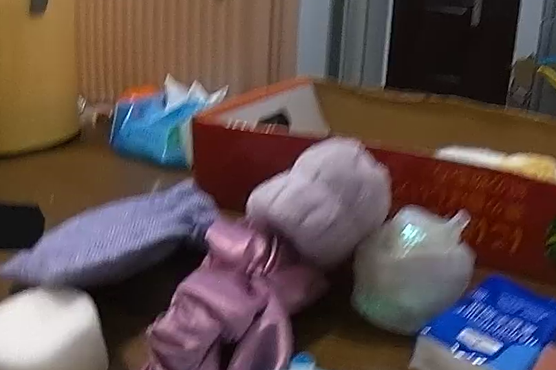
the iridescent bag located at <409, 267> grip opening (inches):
2.4
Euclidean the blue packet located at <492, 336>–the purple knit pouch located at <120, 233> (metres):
0.194
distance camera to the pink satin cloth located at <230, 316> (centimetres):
19.0
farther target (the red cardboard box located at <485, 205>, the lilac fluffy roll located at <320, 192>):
red cardboard box
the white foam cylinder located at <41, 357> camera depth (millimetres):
179
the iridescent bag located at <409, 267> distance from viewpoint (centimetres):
24.1
